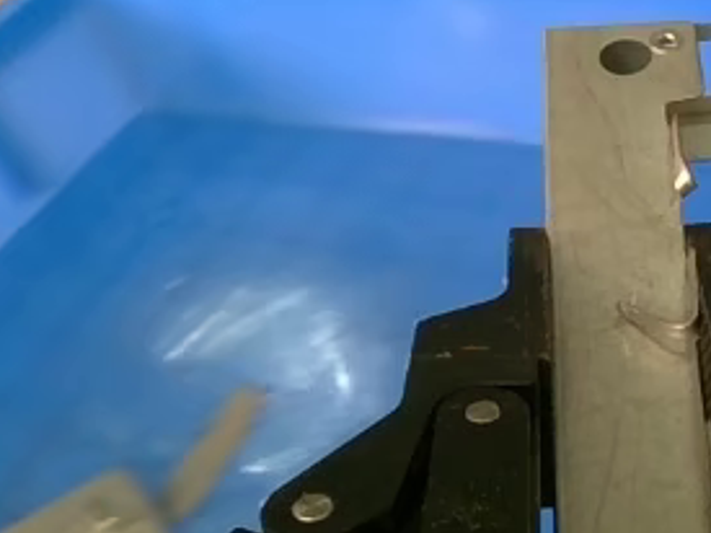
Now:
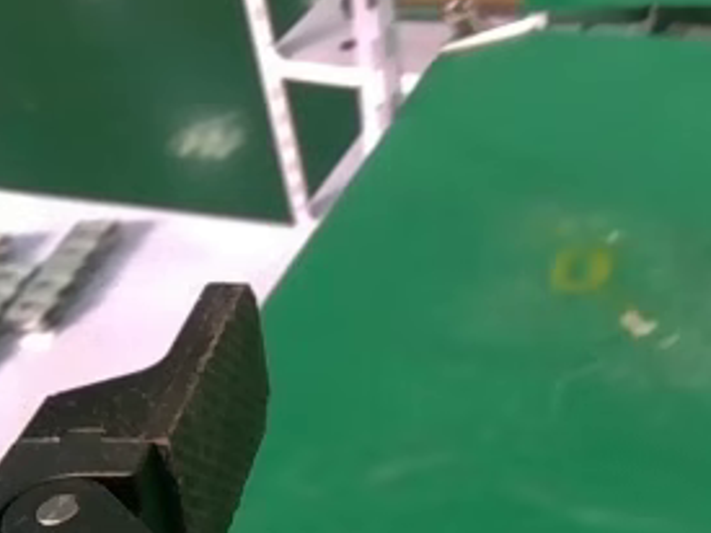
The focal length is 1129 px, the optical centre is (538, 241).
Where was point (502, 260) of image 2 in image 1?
out of view
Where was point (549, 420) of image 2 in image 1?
out of view
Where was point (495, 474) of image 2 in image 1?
out of view
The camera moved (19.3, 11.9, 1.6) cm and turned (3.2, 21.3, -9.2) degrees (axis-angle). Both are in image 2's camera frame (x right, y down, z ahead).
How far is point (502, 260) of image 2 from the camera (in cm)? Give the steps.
Match in image 1: out of view, so can't triangulate
Depth by eye ≈ 61.9 cm
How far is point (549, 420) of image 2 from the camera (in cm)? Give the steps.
Match in image 1: out of view, so can't triangulate
Depth by eye ≈ 52.3 cm
